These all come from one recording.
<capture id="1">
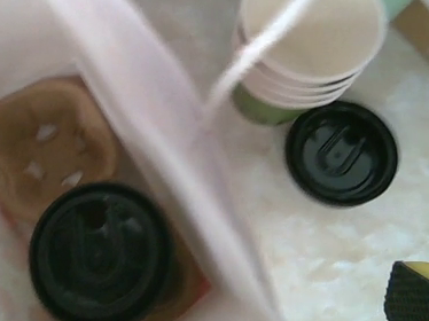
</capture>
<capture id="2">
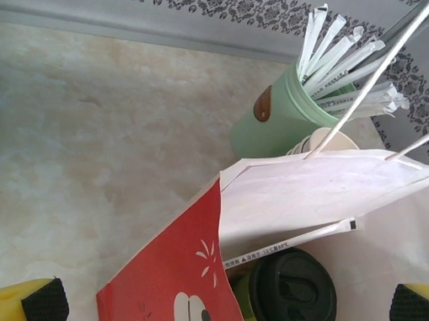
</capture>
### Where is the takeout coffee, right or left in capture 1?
left

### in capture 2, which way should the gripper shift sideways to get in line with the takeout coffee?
right

